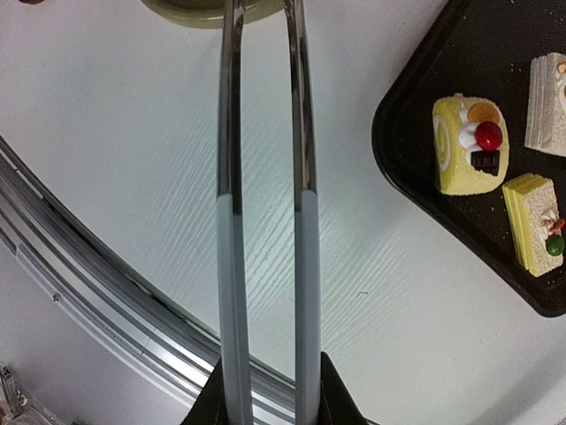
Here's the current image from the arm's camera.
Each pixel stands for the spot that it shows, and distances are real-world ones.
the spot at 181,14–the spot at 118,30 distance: 7.1cm
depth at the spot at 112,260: 26.5cm
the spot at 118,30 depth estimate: 19.8cm
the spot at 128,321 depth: 26.7cm
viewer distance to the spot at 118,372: 29.8cm
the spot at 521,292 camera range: 16.9cm
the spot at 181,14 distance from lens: 17.3cm
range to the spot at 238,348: 7.2cm
